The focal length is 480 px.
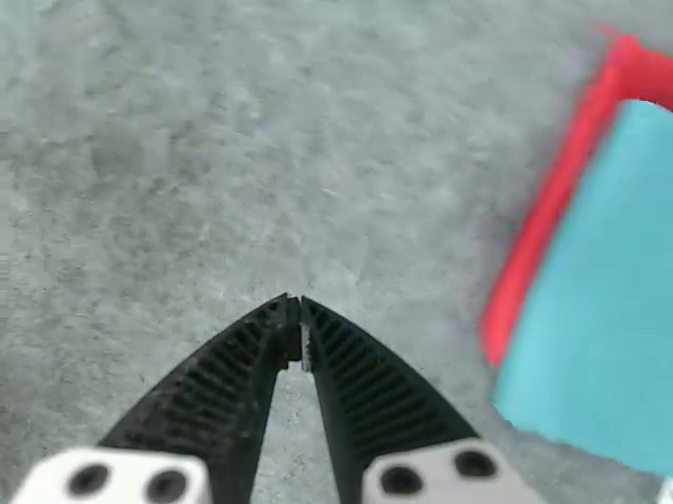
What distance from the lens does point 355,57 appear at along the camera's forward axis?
0.193m

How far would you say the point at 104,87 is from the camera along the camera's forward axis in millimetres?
196

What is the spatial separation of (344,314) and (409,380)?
4.81 inches

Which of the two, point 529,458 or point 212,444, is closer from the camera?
point 212,444

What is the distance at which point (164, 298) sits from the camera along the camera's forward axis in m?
0.219

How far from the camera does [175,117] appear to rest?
0.199 meters

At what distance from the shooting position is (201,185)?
0.675ft

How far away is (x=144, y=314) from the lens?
0.727ft

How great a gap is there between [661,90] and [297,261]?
16.2cm

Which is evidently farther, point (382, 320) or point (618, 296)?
point (382, 320)

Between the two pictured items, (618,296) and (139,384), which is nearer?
(618,296)

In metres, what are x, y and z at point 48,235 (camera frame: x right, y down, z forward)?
(-0.124, -0.004, 0.212)

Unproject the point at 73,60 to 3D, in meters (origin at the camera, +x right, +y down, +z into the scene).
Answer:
(-0.104, -0.075, 0.193)

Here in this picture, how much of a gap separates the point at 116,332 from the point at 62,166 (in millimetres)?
78

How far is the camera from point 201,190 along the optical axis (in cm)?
20.6

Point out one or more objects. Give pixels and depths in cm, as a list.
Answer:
- teal shirt (620,316): 18.8 cm
- red shirt (529,244): 20.0 cm

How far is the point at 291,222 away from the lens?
0.689 feet

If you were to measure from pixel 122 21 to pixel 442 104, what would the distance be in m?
0.132
